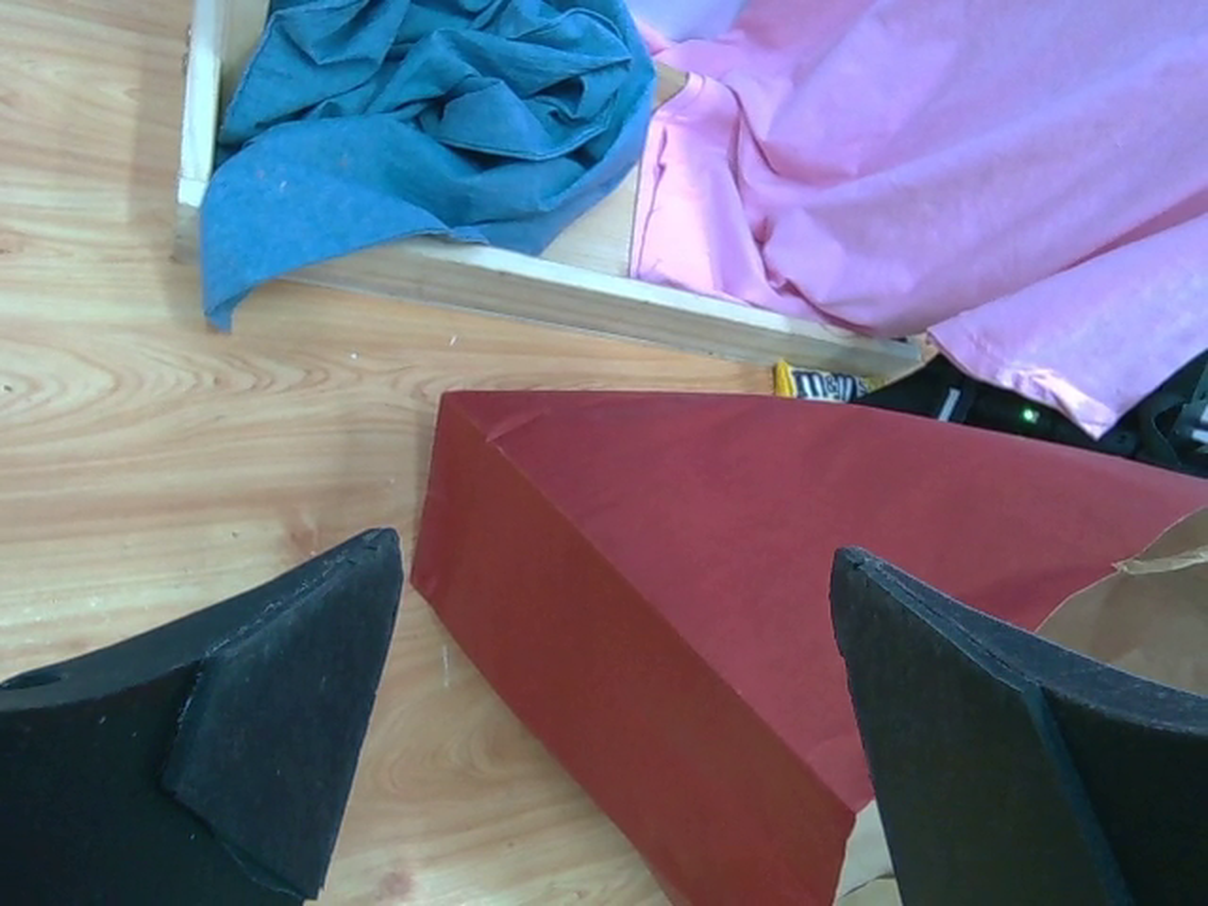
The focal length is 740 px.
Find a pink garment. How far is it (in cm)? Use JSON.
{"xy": [971, 170], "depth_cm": 49.2}
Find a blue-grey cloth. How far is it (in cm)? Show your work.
Location: (472, 121)
Endpoints: (219, 164), (633, 164)
Apparent span = 633 - 219 = 414 px
Physical span ~ 25.8 cm
Depth = focal length * physical span / apparent span = 740 * 25.8 / 414 = 46.1 cm
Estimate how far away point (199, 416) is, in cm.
37.4
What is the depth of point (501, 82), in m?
0.456
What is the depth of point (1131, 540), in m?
0.222
